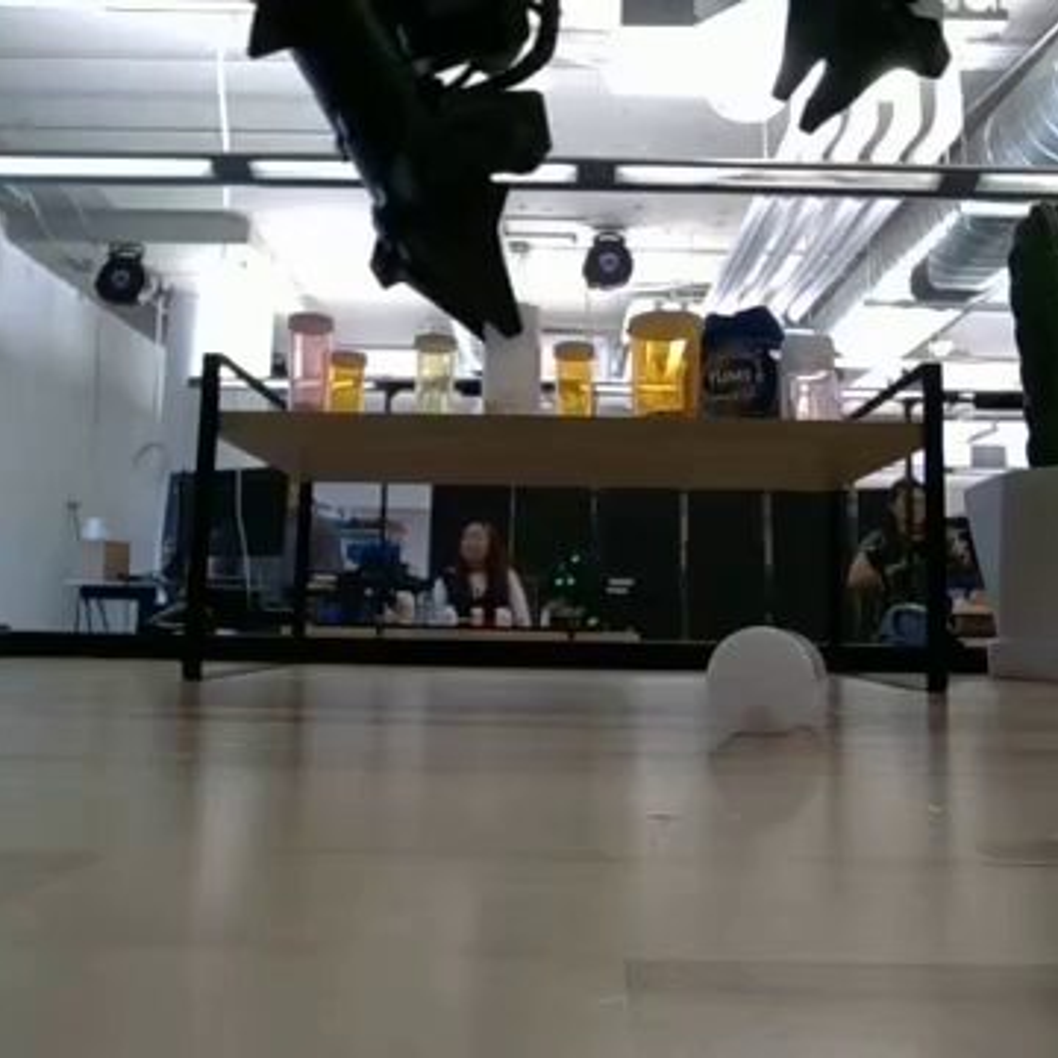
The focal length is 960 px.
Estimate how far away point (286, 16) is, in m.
0.511
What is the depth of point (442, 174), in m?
0.457
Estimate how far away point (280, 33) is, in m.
0.525
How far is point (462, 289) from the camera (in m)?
0.528
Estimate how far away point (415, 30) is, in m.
0.541
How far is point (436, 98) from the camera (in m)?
0.527
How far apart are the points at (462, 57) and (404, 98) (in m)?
0.068
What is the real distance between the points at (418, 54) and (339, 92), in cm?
6.2
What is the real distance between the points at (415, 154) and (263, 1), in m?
0.142
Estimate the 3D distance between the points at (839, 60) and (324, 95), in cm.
30.5
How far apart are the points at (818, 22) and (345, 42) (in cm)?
25.9
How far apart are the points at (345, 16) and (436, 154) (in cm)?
12.2
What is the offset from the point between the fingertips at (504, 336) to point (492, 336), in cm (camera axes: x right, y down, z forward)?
-0.8, -0.2, 1.1
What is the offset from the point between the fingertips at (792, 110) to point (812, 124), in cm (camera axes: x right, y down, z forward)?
1.5, 0.4, 1.1
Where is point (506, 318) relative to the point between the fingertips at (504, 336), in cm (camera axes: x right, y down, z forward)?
0.3, -0.6, -1.8
